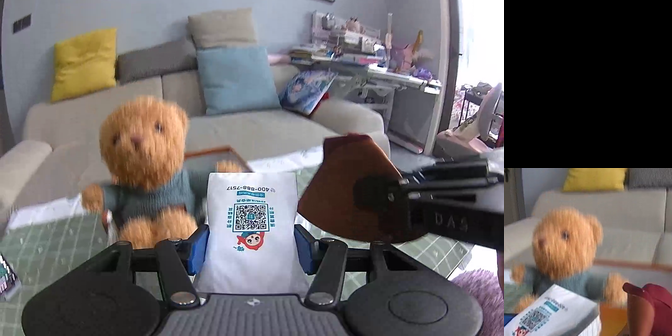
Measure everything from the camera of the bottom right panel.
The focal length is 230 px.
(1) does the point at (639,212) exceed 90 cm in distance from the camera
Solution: Yes.
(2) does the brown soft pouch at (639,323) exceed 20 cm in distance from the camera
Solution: No.
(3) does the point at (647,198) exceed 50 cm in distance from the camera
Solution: Yes.
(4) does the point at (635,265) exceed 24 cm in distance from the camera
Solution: Yes.
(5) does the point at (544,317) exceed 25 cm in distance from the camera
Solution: No.
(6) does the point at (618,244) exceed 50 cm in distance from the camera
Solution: Yes.
